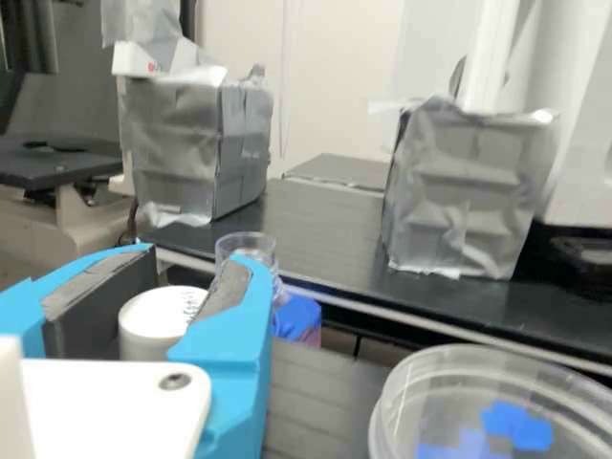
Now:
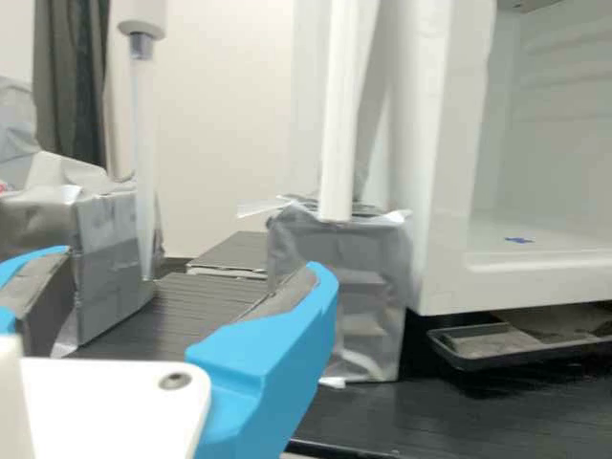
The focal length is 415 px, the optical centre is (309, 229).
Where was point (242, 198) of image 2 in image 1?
[320, 125]
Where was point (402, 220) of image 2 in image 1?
[549, 120]
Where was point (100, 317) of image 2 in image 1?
[229, 199]
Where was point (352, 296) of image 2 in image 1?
[481, 194]
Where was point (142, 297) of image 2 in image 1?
[257, 190]
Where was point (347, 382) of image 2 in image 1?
[462, 276]
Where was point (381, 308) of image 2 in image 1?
[509, 208]
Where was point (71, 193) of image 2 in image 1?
[219, 75]
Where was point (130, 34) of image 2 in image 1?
out of view
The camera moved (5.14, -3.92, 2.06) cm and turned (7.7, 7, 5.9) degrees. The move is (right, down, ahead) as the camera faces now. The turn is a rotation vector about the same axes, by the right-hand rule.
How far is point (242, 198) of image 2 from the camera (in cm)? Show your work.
Match in image 1: (320, 125)
Lens distortion: small
Without the rotation = (320, 125) rotated by (-7.7, -7, -5.9) degrees = (262, 184)
Parallax in x = 262 - 242 = 20 px
Pixels from centre = 262 - 309 = -47 px
Depth = (focal length * move right - pixels from centre * move ahead) / parallax = (415 * 5.14 - (-47) * 2.06) / 20 = (2133.1 - (-96.82)) / 20 = 2229.92 / 20 = 111.5 cm
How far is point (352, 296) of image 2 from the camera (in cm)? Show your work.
Match in image 1: (481, 194)
Lens distortion: small
Without the rotation = (481, 194) rotated by (-7.7, -7, -5.9) degrees = (422, 236)
Parallax in x = 422 - 352 = 70 px
Pixels from centre = 422 - 309 = 113 px
Depth = (focal length * move right - pixels from centre * move ahead) / parallax = (415 * 5.14 - 113 * 2.06) / 70 = (2133.1 - 232.78) / 70 = 1900.32 / 70 = 27.1 cm
